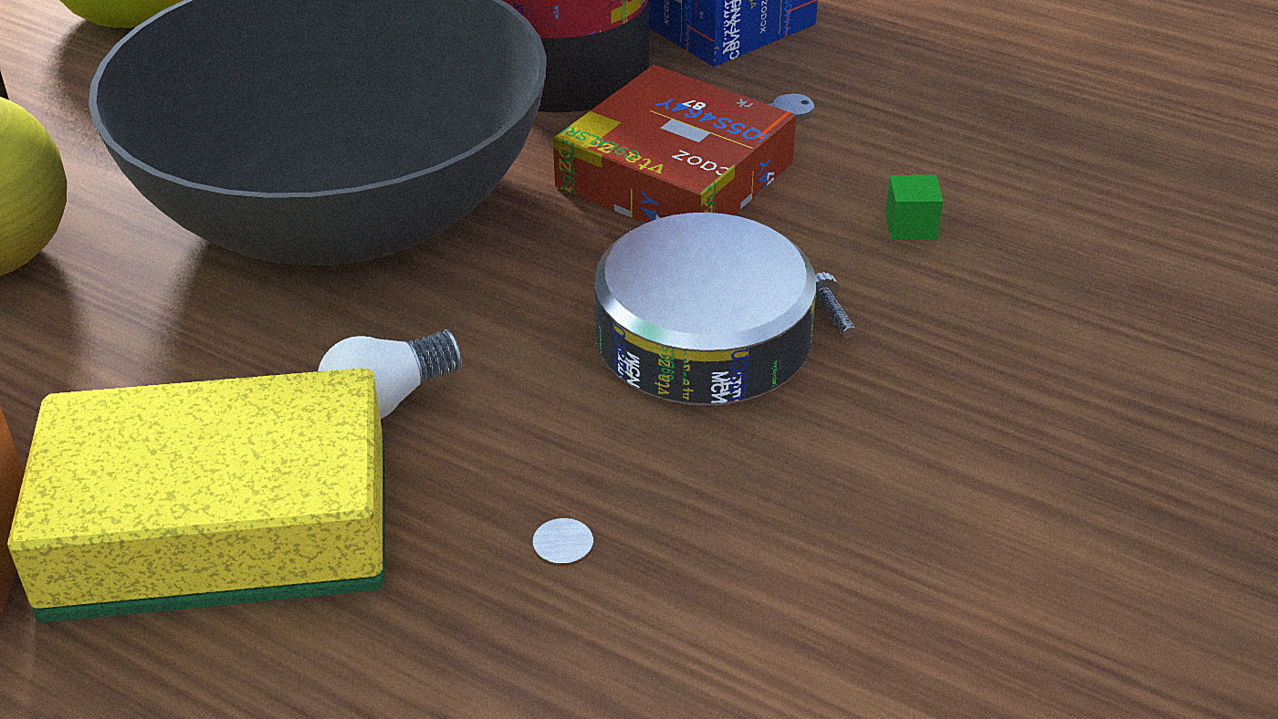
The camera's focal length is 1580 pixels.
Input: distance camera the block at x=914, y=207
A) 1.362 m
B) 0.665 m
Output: B)
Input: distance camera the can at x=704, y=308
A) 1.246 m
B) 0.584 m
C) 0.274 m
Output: B)
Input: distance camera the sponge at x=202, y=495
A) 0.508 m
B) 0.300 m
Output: A)
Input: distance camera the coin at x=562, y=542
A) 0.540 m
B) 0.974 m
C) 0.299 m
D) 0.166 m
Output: A)
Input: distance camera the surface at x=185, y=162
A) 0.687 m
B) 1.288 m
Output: A)
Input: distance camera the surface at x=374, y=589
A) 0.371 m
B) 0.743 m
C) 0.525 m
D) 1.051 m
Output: C)
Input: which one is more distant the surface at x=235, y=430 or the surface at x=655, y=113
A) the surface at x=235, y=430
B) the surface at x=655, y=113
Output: B)
